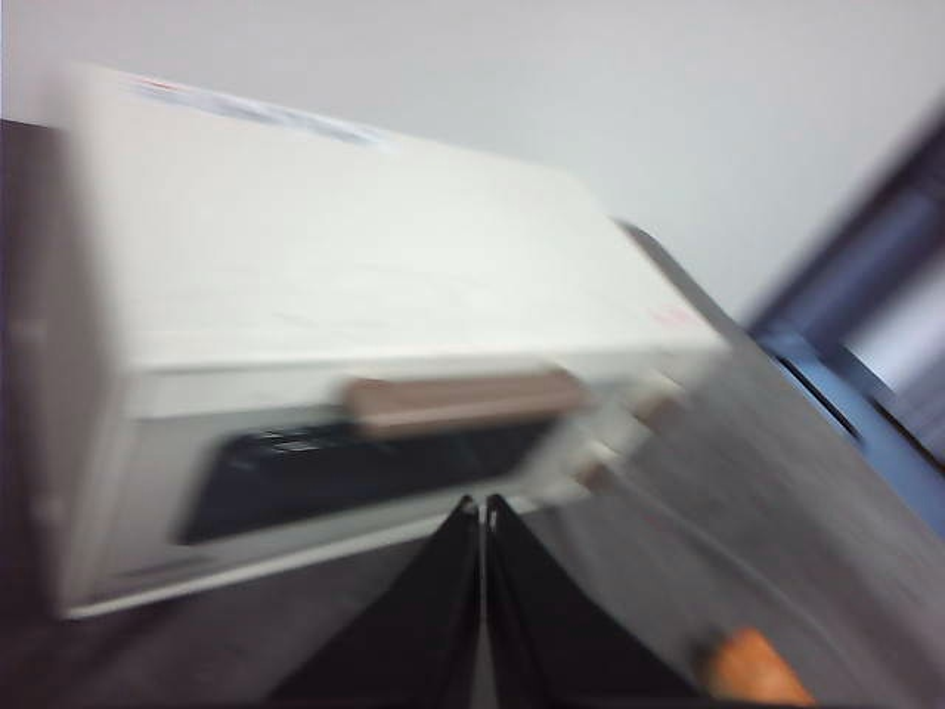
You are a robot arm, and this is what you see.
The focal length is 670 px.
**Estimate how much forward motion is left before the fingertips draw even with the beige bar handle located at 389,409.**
about 14 centimetres

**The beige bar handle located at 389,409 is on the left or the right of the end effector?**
left

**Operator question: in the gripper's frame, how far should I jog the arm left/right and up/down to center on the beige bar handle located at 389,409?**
left by 4 centimetres / down by 4 centimetres

